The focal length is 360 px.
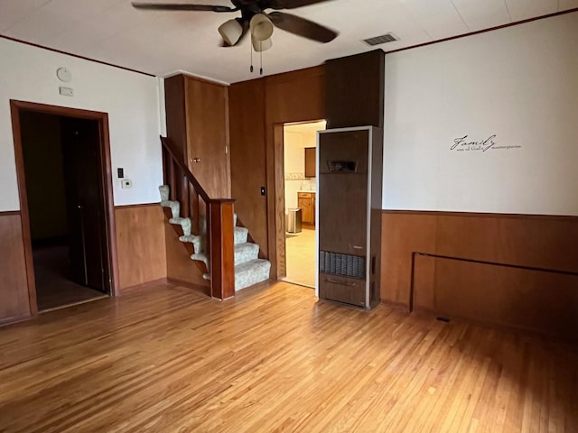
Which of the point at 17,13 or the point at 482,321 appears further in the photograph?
the point at 482,321

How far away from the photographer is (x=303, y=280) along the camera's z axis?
4727mm

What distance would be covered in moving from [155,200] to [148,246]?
587 millimetres

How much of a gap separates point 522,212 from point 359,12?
2.13 meters

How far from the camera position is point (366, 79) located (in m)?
3.62

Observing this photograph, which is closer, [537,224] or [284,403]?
[284,403]

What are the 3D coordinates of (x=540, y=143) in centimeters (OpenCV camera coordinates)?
(206, -60, 294)

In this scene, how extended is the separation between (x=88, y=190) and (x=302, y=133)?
5.93 m

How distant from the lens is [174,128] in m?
4.51

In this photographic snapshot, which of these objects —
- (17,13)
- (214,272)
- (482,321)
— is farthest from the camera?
(214,272)

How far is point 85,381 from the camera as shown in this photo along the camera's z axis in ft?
8.00

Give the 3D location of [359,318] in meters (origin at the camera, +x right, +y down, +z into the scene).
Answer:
(0.68, 0.99, 3.46)

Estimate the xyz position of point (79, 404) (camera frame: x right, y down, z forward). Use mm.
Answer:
(-1276, 1150, 2189)

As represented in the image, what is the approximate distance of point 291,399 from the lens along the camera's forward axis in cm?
224

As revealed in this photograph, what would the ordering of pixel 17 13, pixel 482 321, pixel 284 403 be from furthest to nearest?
1. pixel 482 321
2. pixel 17 13
3. pixel 284 403

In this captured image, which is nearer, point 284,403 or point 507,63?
point 284,403

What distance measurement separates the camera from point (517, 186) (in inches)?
121

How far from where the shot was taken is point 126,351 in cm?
286

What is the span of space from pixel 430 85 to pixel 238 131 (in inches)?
97.4

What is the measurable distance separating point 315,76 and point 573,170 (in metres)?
2.61

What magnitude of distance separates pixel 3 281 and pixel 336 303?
322cm

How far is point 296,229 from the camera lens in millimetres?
8570

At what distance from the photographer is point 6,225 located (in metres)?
3.34
